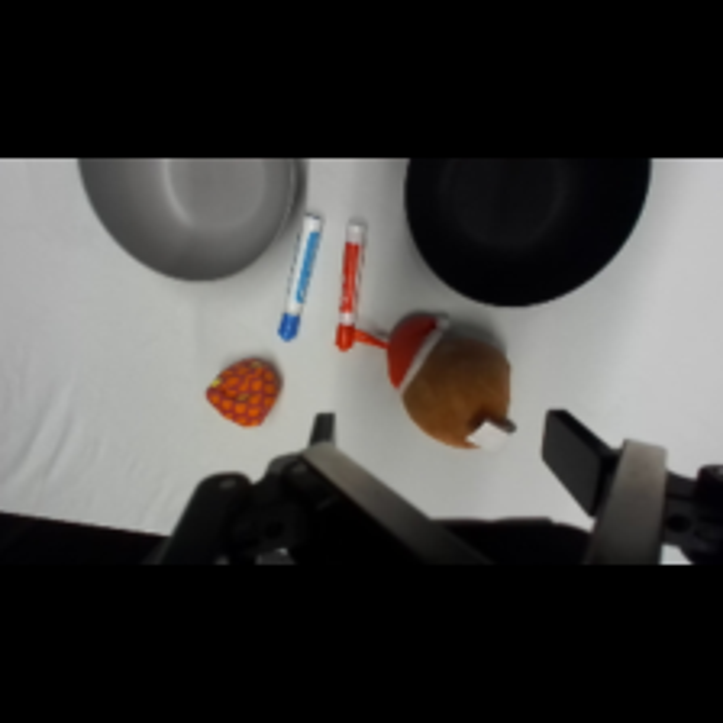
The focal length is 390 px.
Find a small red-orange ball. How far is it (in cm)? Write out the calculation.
Location: (243, 388)
Endpoints: (225, 418), (267, 361)
Size in pixels = √((267 - 225)² + (418 - 361)²) = 71 px
True size ≈ 7.1 cm
Depth = focal length · true size / size in pixels = 390 · 7.1 / 71 = 39.0 cm
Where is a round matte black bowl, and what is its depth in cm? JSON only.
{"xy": [527, 227], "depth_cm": 35.4}
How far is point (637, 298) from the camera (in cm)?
37.1
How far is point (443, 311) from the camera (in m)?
0.390
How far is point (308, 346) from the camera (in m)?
0.416
